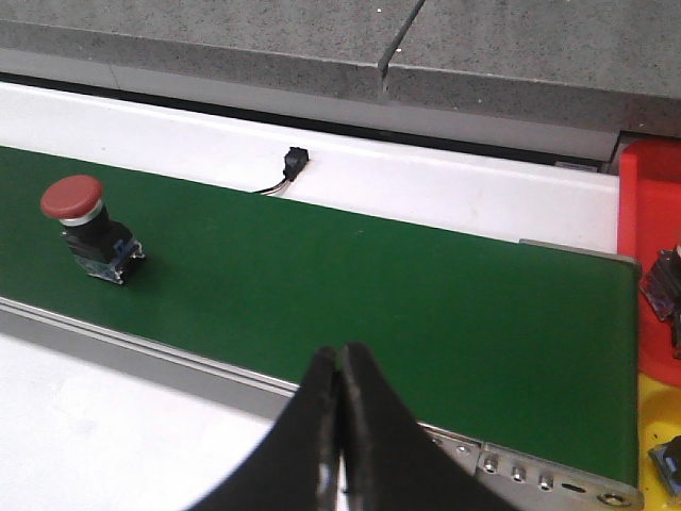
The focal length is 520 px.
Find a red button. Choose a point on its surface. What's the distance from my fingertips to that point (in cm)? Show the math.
Where the fingertips would meet: pixel (350, 387), depth ≈ 11.7 cm
Red button: pixel (71, 197), depth ≈ 33.7 cm
Ahead = object depth − fingertip depth = 33.7 − 11.7 = 22.0 cm
Right of the fingertips ≈ -17.2 cm
Down from the fingertips ≈ -6.1 cm
Distance = √(ahead² + right² + down²) = √(22.0² + (-17.2)² + (-6.1)²) = 28.6 cm
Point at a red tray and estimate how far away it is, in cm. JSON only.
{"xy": [649, 228], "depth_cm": 45.5}
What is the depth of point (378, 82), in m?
0.512
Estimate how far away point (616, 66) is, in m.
0.460
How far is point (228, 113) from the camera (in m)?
0.637
